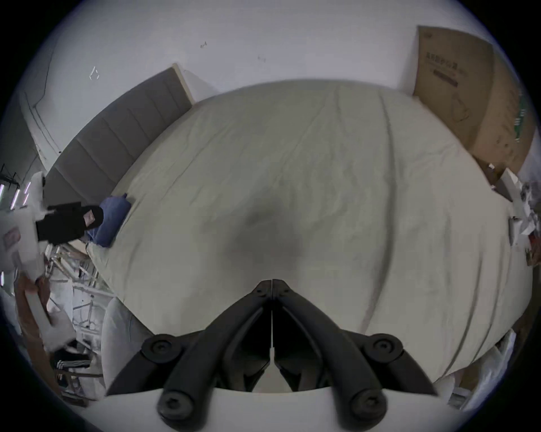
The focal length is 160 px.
1. Which one is closer up, the point at (270,211) or the point at (359,90)? Tell me briefly.
The point at (270,211), I think.
2. Need to know the nearer one: the point at (377,307) or the point at (214,247). Tell me briefly.
Looks like the point at (377,307).
3. Quick one: depth of the point at (161,305)? [inches] A rough figure will do. Tell me briefly.
Somewhere near 8 inches.
4. Determine whether the point at (258,175) is positioned at a distance of less than 20 inches from the camera. Return a boolean.
true
5. Report the depth value at the point at (198,327). [inches] A rough figure will do. Answer in a sentence.
It's about 7 inches away.
